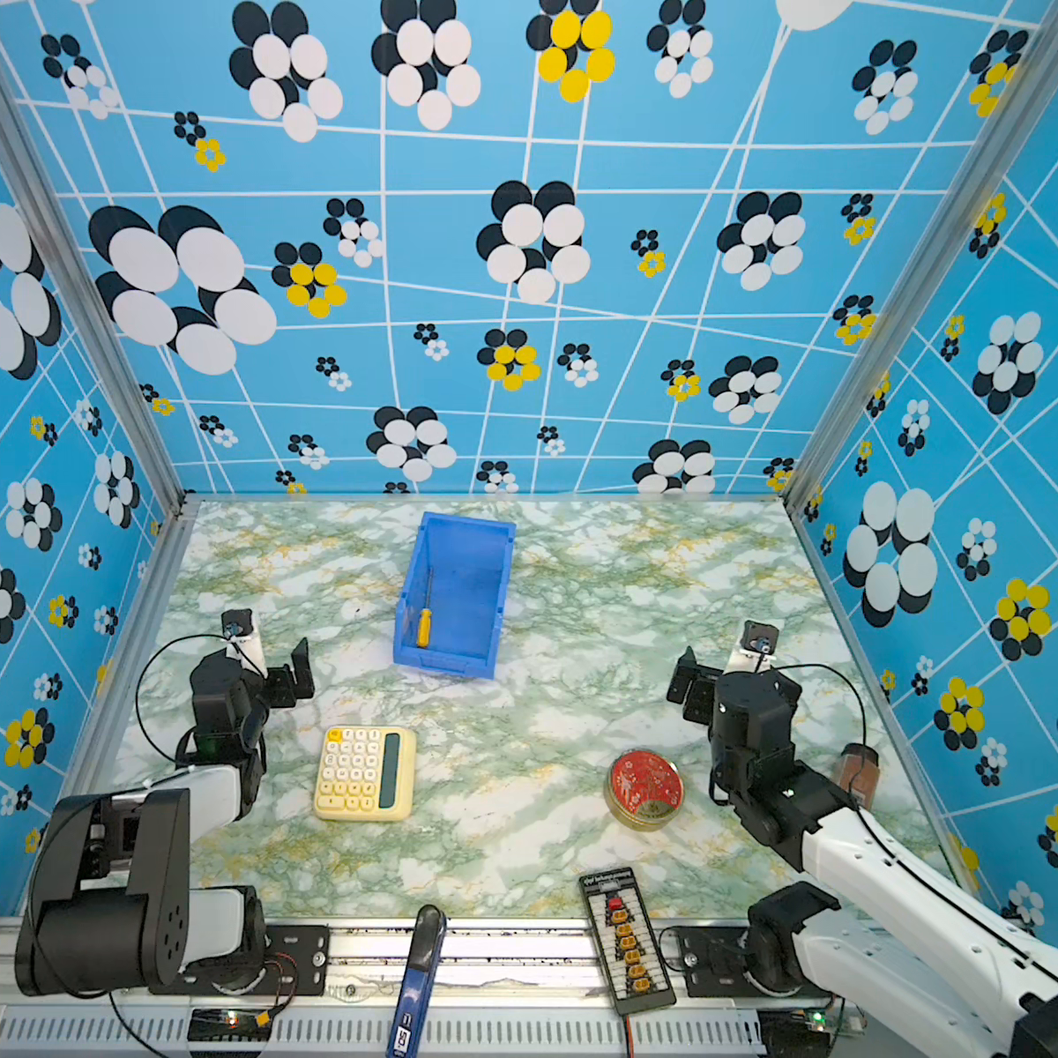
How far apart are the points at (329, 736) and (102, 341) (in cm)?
68.3
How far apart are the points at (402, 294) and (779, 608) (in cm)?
78.2
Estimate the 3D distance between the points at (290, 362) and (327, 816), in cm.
69.1
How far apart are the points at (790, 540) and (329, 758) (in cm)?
88.0
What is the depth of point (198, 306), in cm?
97.5
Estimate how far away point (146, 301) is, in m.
0.964
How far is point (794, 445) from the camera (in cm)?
116.9
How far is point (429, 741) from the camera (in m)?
0.925
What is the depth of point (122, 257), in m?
0.915
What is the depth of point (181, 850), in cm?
47.4
